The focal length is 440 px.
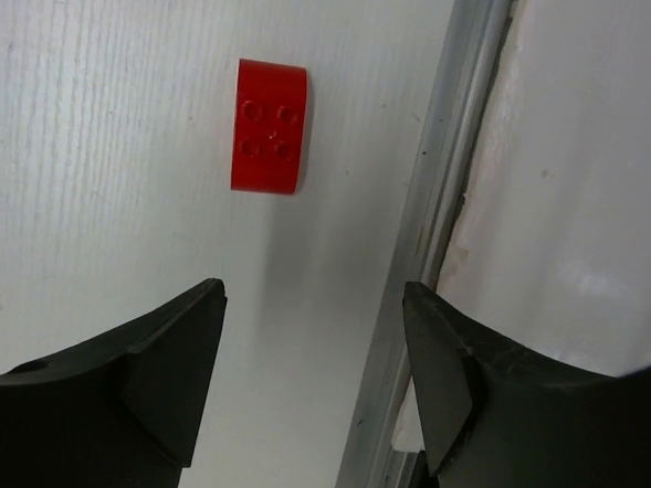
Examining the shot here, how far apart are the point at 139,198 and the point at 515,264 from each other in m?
0.21

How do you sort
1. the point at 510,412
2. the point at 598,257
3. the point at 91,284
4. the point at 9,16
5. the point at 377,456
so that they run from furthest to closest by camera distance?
the point at 377,456 → the point at 598,257 → the point at 91,284 → the point at 9,16 → the point at 510,412

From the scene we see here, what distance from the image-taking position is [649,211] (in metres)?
0.26

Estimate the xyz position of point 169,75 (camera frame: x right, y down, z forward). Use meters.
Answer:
(-0.072, -0.078, 0.201)

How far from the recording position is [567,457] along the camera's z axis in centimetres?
5.2

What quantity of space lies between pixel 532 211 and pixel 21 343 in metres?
0.29

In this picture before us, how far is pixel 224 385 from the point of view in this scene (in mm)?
253

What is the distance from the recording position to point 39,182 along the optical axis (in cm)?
20.3

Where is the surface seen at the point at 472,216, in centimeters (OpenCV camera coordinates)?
(8.3, -1.5, 24.4)

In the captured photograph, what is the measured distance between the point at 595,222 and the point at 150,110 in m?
0.26

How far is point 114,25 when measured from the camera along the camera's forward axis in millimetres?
191

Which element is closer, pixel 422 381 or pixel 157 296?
pixel 422 381

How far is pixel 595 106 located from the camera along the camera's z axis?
0.24m

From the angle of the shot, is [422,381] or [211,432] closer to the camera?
[422,381]

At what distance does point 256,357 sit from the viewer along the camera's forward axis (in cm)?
25.1

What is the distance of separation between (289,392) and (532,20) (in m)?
0.24

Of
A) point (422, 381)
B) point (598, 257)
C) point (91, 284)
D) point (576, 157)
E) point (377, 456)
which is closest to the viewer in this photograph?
point (422, 381)

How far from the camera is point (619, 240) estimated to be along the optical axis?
10.44 inches

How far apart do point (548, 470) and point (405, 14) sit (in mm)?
212

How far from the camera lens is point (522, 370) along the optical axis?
73 millimetres

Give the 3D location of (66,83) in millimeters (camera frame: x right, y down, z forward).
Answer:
(-117, -72, 194)

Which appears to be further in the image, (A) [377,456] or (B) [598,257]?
(A) [377,456]

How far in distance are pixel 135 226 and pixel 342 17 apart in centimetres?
14.5
